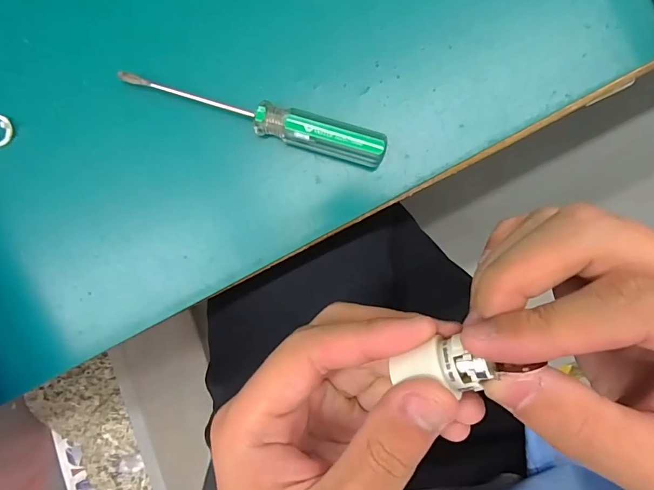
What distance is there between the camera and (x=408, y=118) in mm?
179

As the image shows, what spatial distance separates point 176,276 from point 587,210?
0.163m

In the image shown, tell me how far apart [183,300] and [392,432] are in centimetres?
11.1

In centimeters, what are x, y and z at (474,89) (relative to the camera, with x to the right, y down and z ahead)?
(6.5, -6.9, 17.7)

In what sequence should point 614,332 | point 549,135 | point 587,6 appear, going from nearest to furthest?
point 614,332, point 587,6, point 549,135

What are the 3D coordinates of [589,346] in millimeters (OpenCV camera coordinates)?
(71, 28, 109)

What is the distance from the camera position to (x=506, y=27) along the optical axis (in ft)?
0.587

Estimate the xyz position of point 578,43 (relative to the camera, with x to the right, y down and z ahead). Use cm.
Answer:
(11.0, -8.8, 17.6)

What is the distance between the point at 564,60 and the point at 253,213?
0.154 m

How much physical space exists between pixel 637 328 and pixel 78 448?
1.140 m

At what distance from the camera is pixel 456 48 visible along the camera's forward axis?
0.580 ft

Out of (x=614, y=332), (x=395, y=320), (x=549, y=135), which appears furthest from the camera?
(x=549, y=135)

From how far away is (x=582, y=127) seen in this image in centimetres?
78.7

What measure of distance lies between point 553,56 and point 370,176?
0.096 m

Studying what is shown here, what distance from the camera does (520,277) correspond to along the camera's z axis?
124 millimetres

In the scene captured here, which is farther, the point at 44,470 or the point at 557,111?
the point at 44,470

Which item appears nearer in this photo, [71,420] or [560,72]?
[560,72]

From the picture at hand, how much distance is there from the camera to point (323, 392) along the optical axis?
164 mm

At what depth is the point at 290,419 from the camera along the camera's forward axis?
14.2cm

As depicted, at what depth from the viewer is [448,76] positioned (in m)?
0.177

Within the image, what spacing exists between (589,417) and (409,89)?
0.140 meters

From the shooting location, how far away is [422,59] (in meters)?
0.176

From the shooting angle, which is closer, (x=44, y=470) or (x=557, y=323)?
(x=557, y=323)
